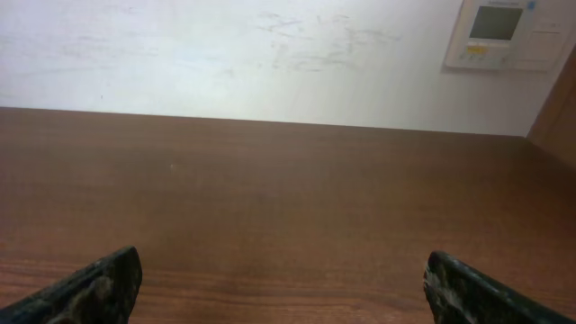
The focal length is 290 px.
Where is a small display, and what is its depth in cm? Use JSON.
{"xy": [497, 21], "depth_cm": 52.8}
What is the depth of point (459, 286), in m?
0.078
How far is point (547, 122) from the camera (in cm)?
61.4
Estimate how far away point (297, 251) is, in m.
0.321
